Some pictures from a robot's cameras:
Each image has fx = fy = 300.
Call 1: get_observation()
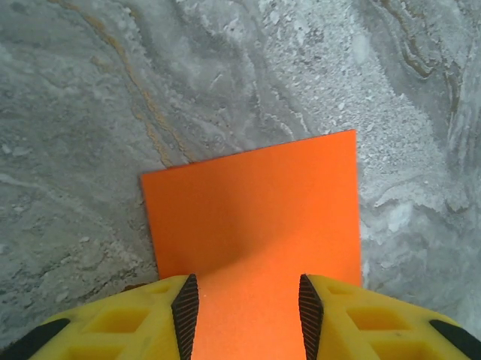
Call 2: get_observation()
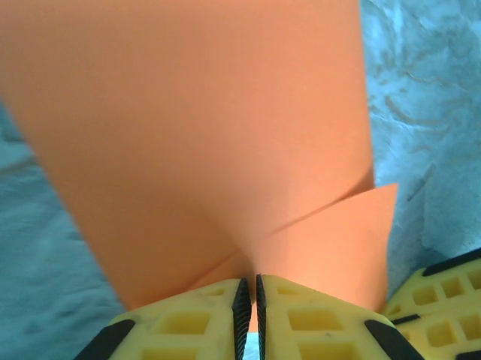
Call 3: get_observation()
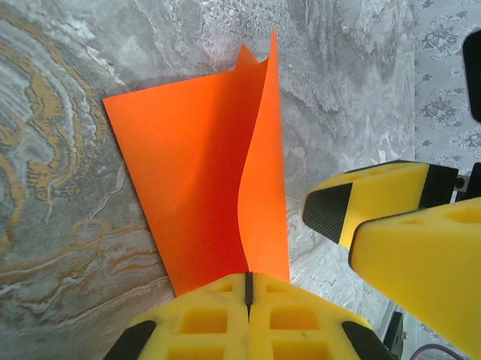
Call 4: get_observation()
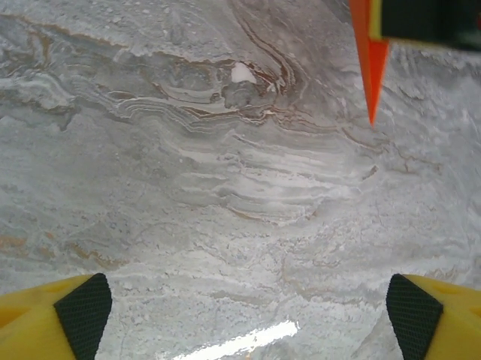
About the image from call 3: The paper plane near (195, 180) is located 40 millimetres from the end effector's fingertips.
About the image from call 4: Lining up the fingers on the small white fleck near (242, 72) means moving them 5 millimetres left and 48 millimetres up.
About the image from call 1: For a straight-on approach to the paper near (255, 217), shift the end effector 2 millimetres right and 14 millimetres up.
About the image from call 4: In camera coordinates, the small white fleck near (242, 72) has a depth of 237 millimetres.
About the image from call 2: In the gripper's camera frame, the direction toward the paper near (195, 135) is up.
